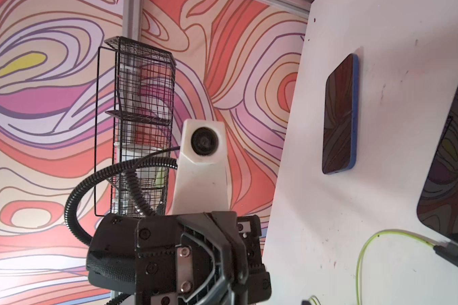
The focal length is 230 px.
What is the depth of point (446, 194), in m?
0.171
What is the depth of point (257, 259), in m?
0.207
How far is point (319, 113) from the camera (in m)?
0.405
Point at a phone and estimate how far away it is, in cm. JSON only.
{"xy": [342, 83], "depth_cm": 32.5}
